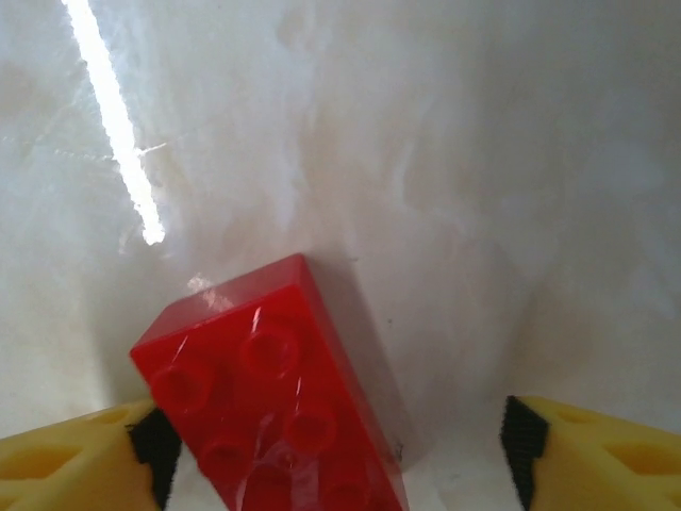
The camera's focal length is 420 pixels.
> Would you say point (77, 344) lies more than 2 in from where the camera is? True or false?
True
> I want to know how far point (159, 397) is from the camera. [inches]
2.7 in
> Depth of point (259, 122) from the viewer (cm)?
7.8 cm
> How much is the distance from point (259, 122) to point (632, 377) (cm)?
10.2 cm
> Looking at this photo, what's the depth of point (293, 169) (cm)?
8.1 cm
